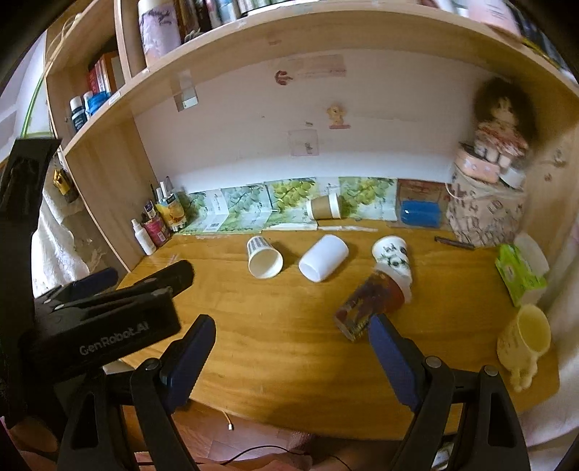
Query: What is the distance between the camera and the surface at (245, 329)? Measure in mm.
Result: I'd say 386 mm.
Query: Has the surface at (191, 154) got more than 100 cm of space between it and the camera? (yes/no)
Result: No
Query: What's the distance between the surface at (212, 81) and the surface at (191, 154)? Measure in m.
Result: It comes to 0.24 m.
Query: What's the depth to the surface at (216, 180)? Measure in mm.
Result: 637 mm from the camera.
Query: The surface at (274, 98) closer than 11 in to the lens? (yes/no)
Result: No
